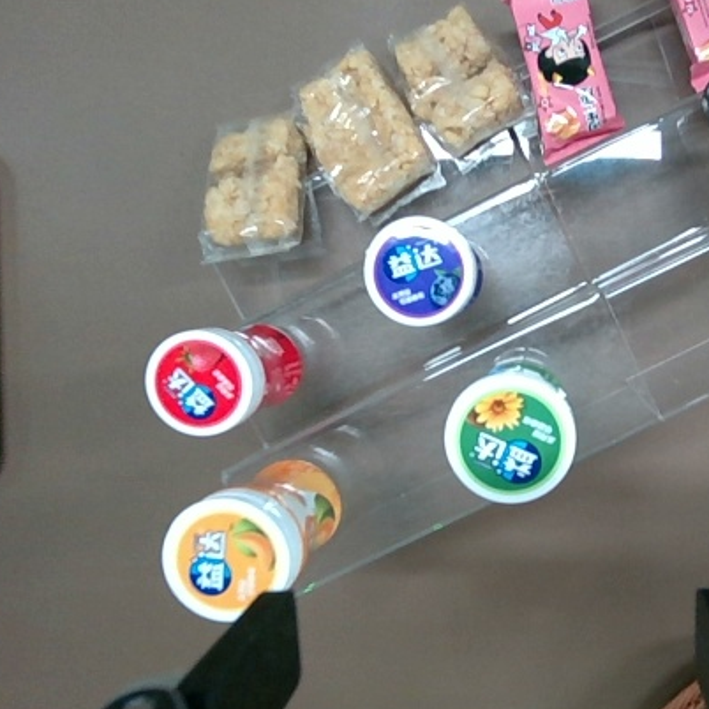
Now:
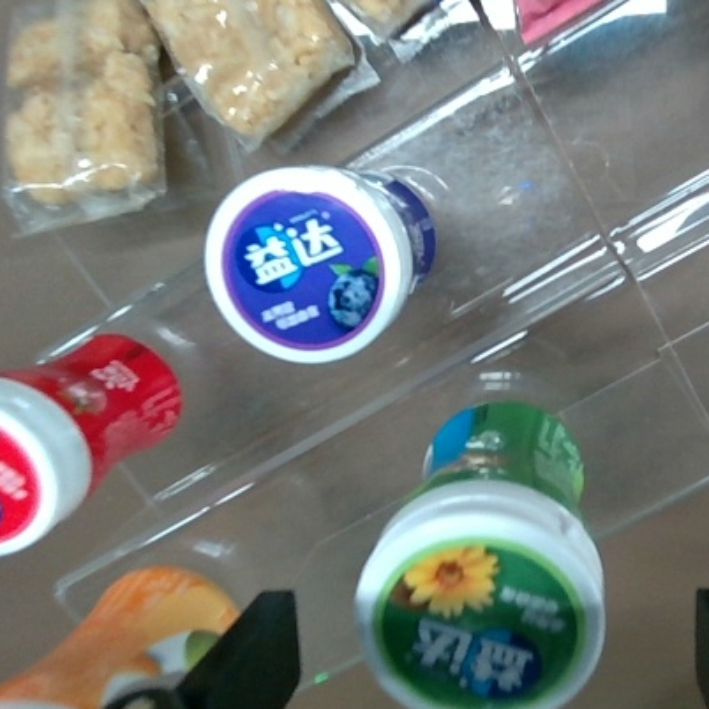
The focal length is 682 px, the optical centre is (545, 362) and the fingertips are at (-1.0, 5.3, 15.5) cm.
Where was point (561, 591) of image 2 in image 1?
[554, 420]
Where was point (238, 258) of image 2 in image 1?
[384, 262]
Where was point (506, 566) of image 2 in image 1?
[527, 404]
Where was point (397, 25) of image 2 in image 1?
[465, 150]
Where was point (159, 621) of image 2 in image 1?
[300, 483]
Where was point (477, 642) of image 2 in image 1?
[508, 447]
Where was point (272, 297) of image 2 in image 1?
[399, 285]
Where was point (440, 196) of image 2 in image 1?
[487, 252]
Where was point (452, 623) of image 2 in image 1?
[496, 435]
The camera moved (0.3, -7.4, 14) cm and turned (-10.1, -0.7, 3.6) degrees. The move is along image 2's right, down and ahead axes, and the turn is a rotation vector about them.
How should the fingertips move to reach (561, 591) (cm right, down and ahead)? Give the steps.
In image 1: (554, 420)
Lens distortion: small
Corrected for the turn = (554, 420) rotated by (10.1, 0.7, -3.6) degrees = (562, 299)
Disparity in y = 299 - 591 = -292 px
Pixels from centre = 299 - 362 = -63 px
Depth = (focal length * move down - pixels from centre * move ahead) / disparity = (682 * (-7.4) - (-63) * 14) / (-292) = (-5046.8 - (-882)) / (-292) = -4164.8 / (-292) = 14.3 cm
Right of the camera = (x - centre x) * depth / focal length = (561 - 545) * 14.3 / 682 = 0.3 cm
Down from the camera = (y - centre y) * depth / focal length = (591 - 362) * 14.3 / 682 = 4.8 cm
Offset = (right, down, depth) - fingertips = (0.3, 4.8, 14.3) - (-1.0, 5.3, 15.5) = (1.3, -0.5, -1.2) cm
Between the fingers? yes
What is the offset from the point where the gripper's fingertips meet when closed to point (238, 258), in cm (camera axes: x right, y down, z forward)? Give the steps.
In image 1: (384, 262)
Lens distortion: small
Corrected for the turn = (384, 262) rotated by (10.1, 0.7, -3.6) degrees = (376, 146)
Disparity in x = 376 - 238 = 138 px
Pixels from centre = 376 - 545 = -169 px
Depth = (focal length * move right - pixels from centre * move ahead) / disparity = (682 * 0.3 - (-169) * 14) / 138 = (204.6 - (-2366)) / 138 = 2570.6 / 138 = 18.6 cm
Right of the camera = (x - centre x) * depth / focal length = (238 - 545) * 18.6 / 682 = -8.4 cm
Down from the camera = (y - centre y) * depth / focal length = (258 - 362) * 18.6 / 682 = -2.8 cm
Offset = (right, down, depth) - fingertips = (-8.4, -2.8, 18.6) - (-1.0, 5.3, 15.5) = (-7.4, -8.1, 3.1) cm
Between the fingers? no
